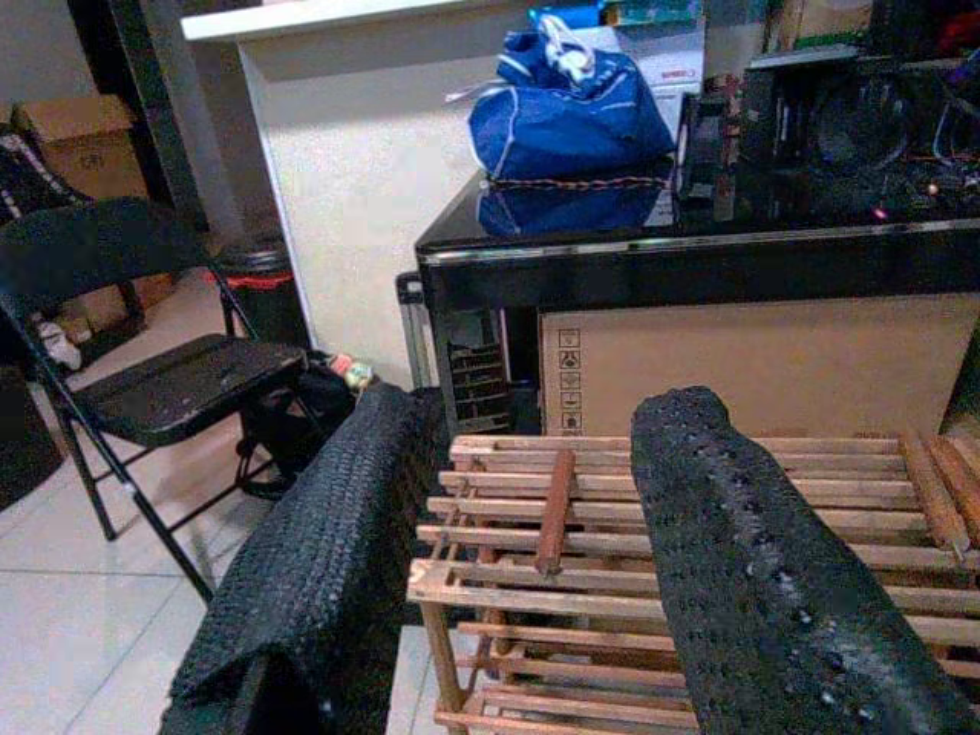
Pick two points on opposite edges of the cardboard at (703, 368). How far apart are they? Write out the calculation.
Actual size ≈ 43.7 cm
Opposite edges: (541, 372), (959, 364)
Size in pixels = sqrt((959 - 541)^2 + (372 - 364)^2) = 418 px
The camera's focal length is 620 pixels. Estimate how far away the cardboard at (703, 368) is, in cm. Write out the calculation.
Depth = focal length * actual size / size in pixels = 620 * 43.7 / 418 = 64.8 cm
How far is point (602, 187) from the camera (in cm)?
82.2
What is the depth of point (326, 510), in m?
0.068
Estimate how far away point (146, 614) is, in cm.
111.8
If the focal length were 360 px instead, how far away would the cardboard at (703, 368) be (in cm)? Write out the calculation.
Depth = focal length * actual size / size in pixels = 360 * 43.7 / 418 = 37.6 cm
